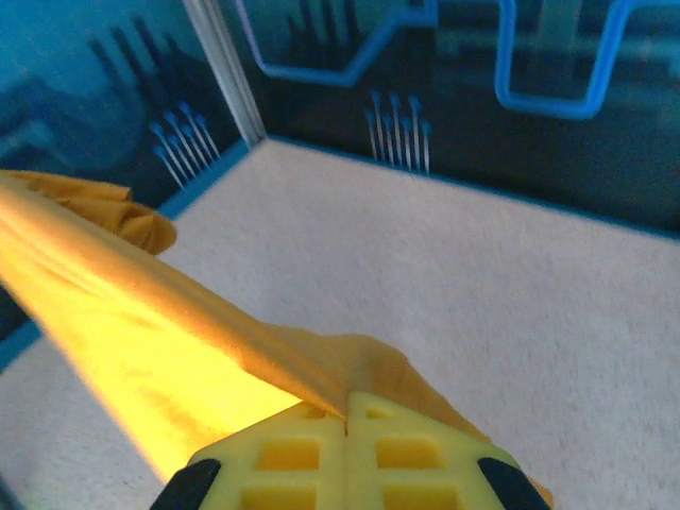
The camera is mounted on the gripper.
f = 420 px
Looking at pixel [245, 276] and pixel [611, 105], the camera sits closer to pixel [611, 105].
The picture puts pixel [648, 248] at a depth of 546mm.
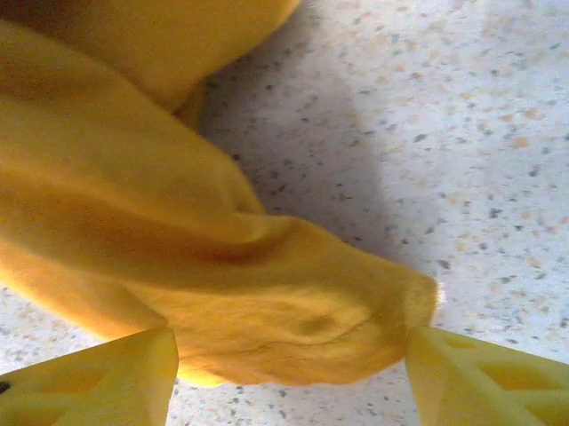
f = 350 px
Looking at pixel [235, 47] and pixel [90, 355], the camera sits closer to pixel [90, 355].
The picture puts pixel [202, 344] at a depth of 115mm.
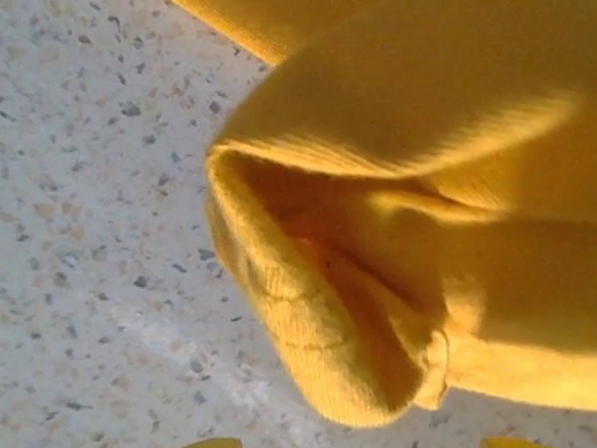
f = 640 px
Looking at pixel [596, 119] and pixel [207, 398], the camera sits closer to pixel [596, 119].
The picture puts pixel [75, 43] at a depth of 154mm.
